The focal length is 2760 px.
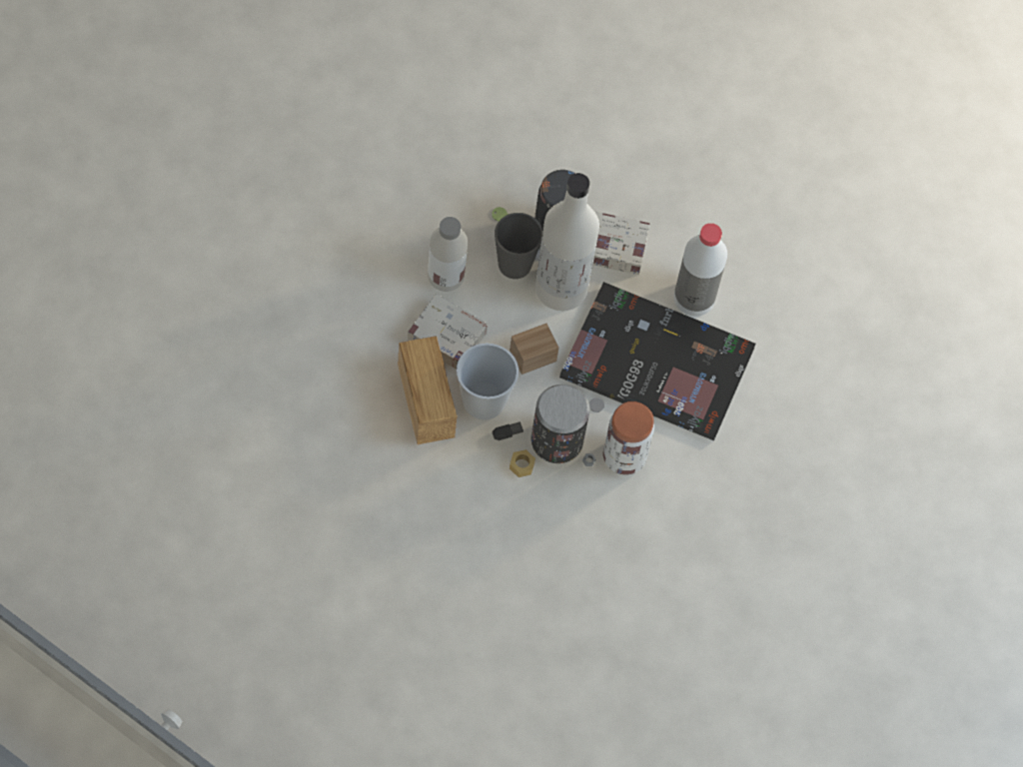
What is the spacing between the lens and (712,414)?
3.880 m

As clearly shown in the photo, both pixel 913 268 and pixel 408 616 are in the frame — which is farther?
pixel 913 268

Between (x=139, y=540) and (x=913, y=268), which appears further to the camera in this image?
(x=913, y=268)

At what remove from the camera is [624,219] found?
3993 mm

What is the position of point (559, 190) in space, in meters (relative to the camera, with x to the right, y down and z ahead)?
(0.068, -0.273, 3.889)

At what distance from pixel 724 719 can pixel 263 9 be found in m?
1.290

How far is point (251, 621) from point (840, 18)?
131.7cm

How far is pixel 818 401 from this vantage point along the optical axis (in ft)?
12.847

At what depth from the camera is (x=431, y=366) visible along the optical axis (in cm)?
382.3

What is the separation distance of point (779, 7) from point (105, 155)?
104.6cm

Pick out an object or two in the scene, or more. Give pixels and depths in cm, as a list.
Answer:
- book [658, 361]: 391.2 cm
- nut [518, 469]: 382.2 cm

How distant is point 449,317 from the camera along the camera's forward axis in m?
3.906

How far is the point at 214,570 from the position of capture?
12.295 feet

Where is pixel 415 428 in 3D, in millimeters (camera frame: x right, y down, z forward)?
(-134, 63, 3837)

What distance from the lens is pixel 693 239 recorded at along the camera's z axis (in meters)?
3.844

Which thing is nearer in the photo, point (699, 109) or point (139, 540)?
point (139, 540)

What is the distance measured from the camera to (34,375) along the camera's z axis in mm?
3859

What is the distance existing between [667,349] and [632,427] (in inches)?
8.42
